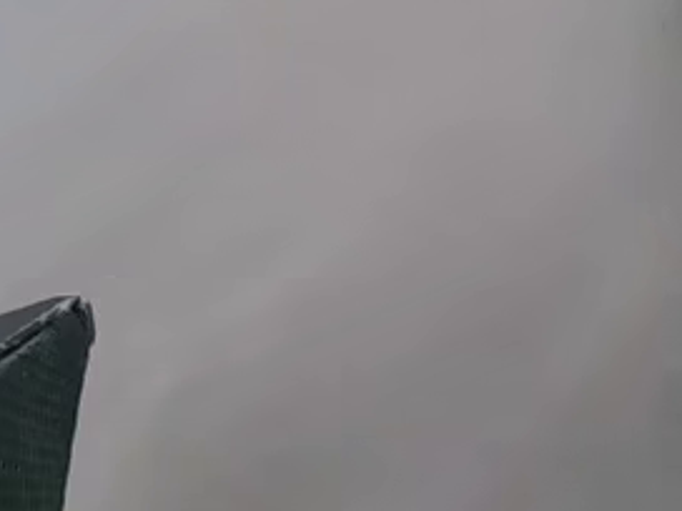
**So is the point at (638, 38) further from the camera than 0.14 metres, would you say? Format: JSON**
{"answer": true}

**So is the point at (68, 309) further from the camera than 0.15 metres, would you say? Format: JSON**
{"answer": false}

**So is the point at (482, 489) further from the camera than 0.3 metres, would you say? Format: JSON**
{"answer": false}

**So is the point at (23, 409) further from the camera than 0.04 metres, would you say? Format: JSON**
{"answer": true}

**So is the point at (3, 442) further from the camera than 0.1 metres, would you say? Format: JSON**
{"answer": false}

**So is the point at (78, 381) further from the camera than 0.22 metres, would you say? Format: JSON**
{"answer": false}

